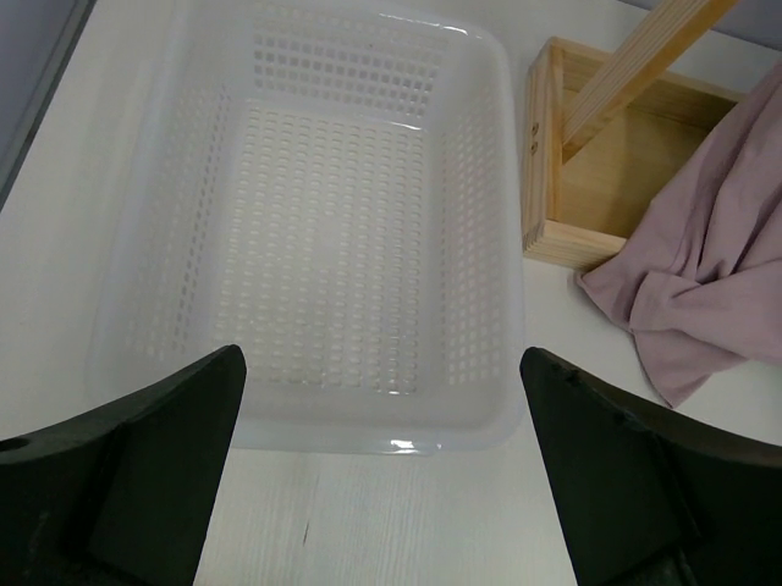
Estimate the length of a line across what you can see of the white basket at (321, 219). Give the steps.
Physical size ~ 26.6 cm
Edges: (122, 222), (520, 230)
Size in the image = sqrt((520 - 122)**2 + (230 - 222)**2) = 398 px
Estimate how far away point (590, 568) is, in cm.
10.2
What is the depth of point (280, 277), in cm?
40.3
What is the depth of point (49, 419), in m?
0.339
